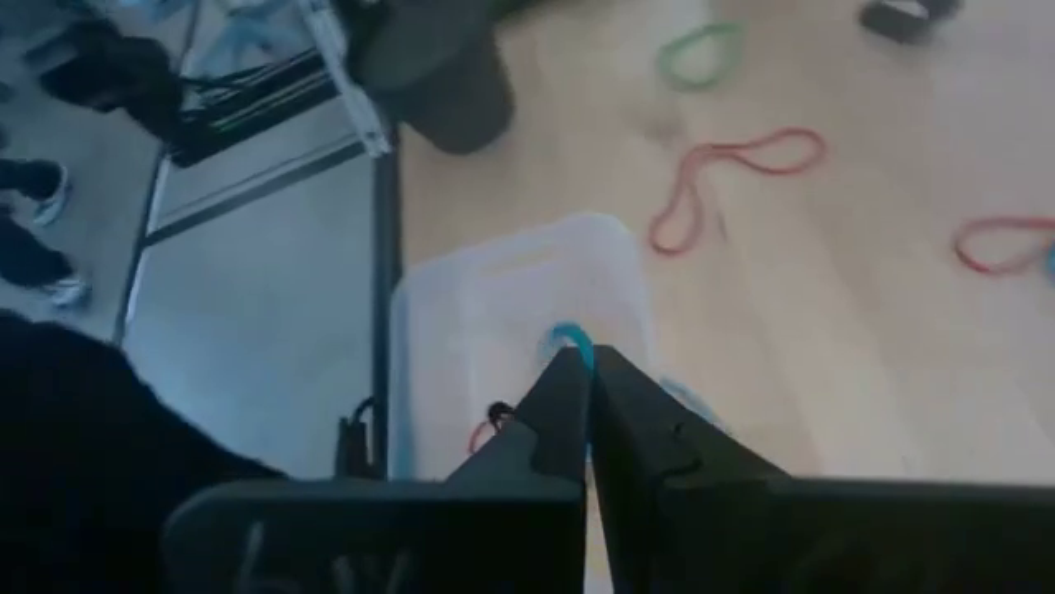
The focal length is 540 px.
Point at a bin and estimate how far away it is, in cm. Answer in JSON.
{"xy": [497, 281], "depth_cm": 39.0}
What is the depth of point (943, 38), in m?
0.346
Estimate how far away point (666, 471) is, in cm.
6.3
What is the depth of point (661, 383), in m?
0.316
